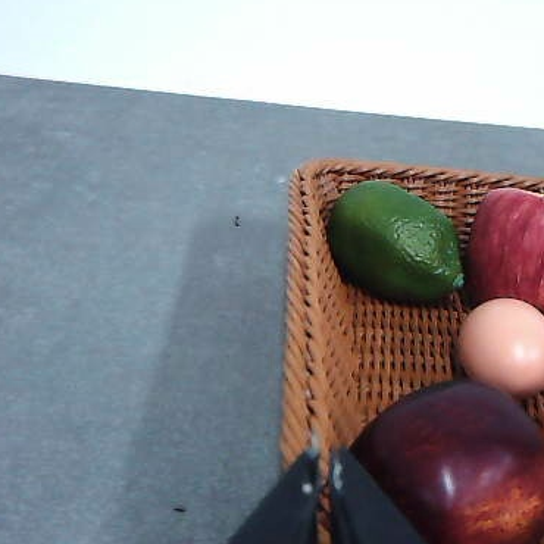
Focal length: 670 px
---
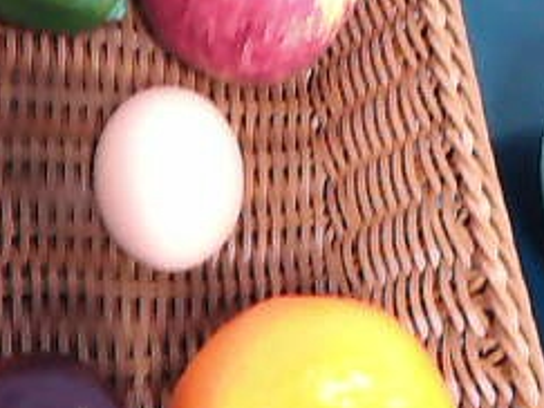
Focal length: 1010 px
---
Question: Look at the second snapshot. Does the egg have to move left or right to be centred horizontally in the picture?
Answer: Right.

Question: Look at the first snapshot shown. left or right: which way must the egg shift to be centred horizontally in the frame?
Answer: Left.

